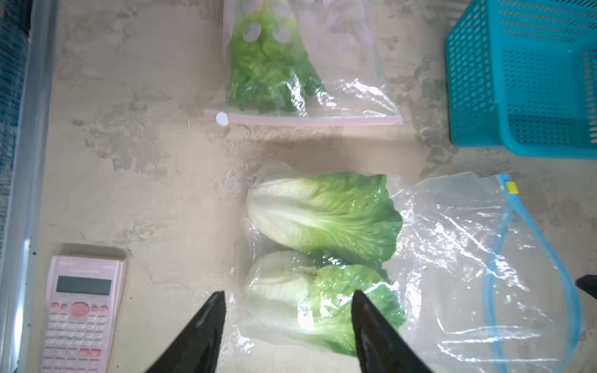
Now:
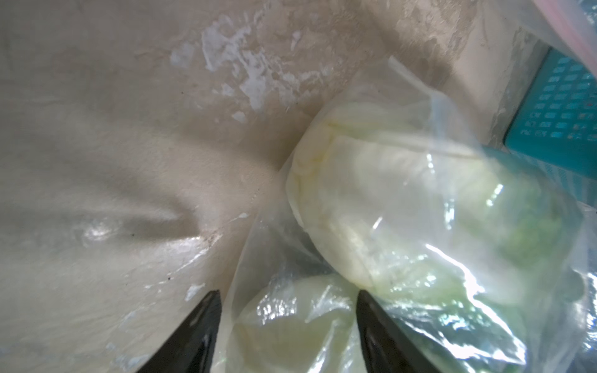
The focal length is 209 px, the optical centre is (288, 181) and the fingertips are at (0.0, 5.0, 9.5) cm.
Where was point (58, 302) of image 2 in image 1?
[191, 266]
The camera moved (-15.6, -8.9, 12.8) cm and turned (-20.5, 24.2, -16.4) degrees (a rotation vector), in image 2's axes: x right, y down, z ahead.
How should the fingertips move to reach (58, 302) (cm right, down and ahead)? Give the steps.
Same point in image 1: (191, 266)
Lens distortion: small
Without the rotation = (191, 266) rotated by (20.5, -24.2, 16.4) degrees = (42, 148)
Disparity in y = 148 - 302 = -154 px
Pixels from centre = 148 - 181 = -33 px
Depth = (focal length * move down - pixels from centre * move ahead) / disparity = (209 * (-8.9) - (-33) * 12.8) / (-154) = (-1860.1 - (-422.4)) / (-154) = -1437.7 / (-154) = 9.3 cm
Right of the camera ≈ -10.2 cm
Down from the camera ≈ 5.1 cm
From the fingertips = (right, down, depth) - fingertips = (-10.2, 5.1, 9.3) - (0.0, 5.0, 9.5) = (-10.2, 0.1, -0.2) cm
Would the fingertips close on that exact spot? no
